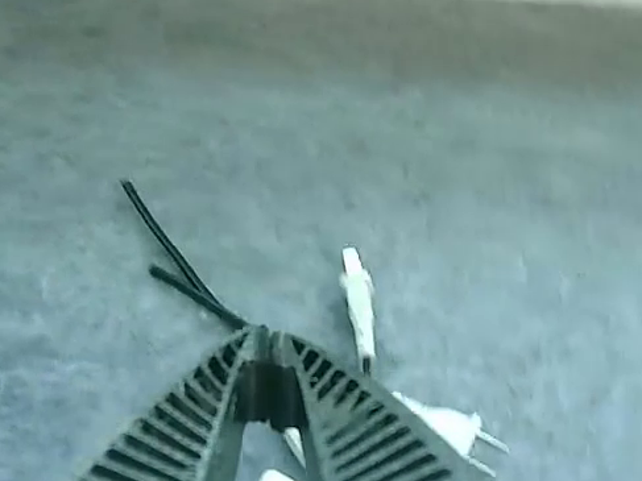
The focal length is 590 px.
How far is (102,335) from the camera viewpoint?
0.857 feet

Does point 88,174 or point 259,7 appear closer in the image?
point 88,174

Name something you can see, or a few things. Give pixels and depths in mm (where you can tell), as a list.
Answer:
- black cord [162, 236]
- loose plug [355, 293]: 272 mm

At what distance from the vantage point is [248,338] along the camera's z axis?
0.119 metres

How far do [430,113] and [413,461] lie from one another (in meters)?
0.308

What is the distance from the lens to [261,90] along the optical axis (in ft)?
1.183

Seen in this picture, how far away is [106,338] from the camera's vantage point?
26.1 centimetres

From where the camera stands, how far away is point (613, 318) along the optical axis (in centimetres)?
30.0

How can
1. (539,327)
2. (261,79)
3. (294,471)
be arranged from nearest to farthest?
(294,471) < (539,327) < (261,79)

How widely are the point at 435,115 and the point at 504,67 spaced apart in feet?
0.247

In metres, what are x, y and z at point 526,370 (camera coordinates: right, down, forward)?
(0.095, 0.060, 0.278)

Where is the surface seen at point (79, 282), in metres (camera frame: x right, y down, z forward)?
(-0.110, 0.019, 0.273)

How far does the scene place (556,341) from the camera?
288mm

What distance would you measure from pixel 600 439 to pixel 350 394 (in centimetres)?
20.9

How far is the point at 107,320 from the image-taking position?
265 mm

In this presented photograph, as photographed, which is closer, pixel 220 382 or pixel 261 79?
pixel 220 382

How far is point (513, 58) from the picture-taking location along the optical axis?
1.347 ft

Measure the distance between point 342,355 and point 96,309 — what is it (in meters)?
0.112
